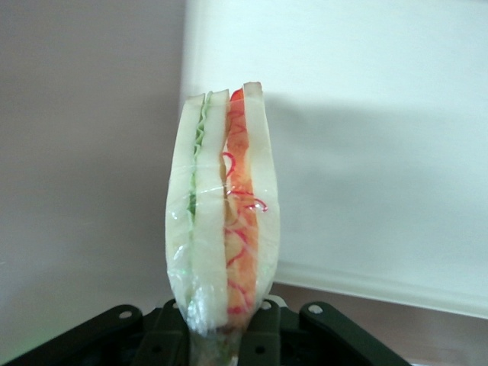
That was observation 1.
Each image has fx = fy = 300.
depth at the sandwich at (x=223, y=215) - 4.5 inches
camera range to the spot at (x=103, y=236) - 11.9 inches
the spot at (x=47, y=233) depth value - 12.1 inches
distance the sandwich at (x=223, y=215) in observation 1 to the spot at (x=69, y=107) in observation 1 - 8.2 inches
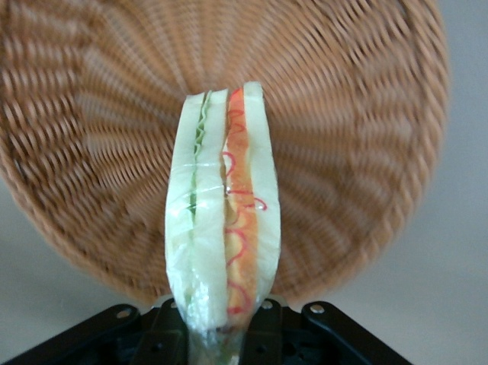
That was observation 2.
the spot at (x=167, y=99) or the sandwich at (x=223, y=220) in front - the sandwich at (x=223, y=220)
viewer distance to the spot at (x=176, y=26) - 8.1 inches
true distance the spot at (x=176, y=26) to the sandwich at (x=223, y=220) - 6.3 inches
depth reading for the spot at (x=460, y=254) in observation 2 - 10.3 inches
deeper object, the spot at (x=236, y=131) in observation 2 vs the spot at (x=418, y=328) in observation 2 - the spot at (x=418, y=328) in observation 2
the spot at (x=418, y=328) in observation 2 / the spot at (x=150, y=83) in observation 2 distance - 13.2 inches
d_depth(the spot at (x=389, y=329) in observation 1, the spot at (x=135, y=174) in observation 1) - 2.2 inches
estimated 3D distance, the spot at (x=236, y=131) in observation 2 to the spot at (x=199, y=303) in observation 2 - 3.0 inches
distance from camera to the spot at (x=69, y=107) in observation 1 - 9.8 inches
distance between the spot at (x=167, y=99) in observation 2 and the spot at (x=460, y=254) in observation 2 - 11.1 inches
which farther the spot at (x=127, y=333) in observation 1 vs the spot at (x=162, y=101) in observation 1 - the spot at (x=162, y=101) in observation 1
